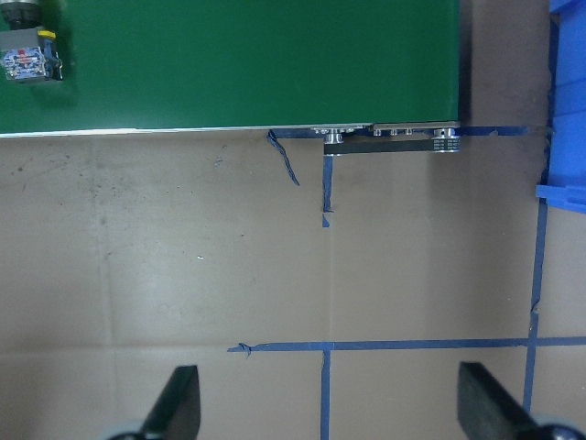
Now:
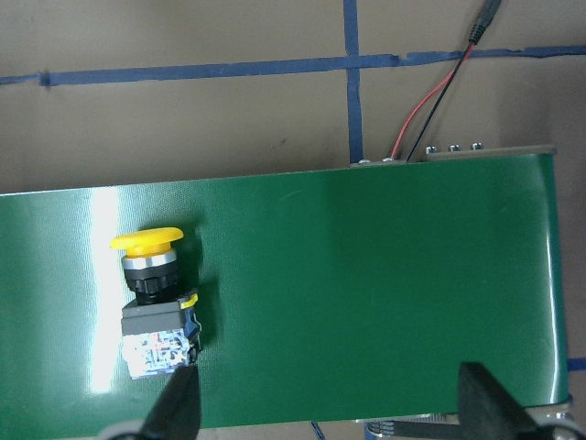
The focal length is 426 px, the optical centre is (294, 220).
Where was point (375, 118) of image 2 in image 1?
out of view
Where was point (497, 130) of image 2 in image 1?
out of view
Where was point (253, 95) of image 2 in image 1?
out of view
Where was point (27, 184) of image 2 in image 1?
out of view
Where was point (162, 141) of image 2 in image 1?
out of view
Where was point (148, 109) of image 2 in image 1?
out of view
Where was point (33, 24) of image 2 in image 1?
out of view
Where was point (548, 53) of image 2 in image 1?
out of view
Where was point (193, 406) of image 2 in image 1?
on the gripper
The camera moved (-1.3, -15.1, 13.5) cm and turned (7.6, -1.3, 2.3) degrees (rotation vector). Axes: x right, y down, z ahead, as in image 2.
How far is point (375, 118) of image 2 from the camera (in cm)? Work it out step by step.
Same point in image 1: out of view, so can't triangulate
Depth: about 32.3 cm
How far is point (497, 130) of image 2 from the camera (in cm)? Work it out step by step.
Same point in image 1: out of view, so can't triangulate
Depth: about 32.2 cm
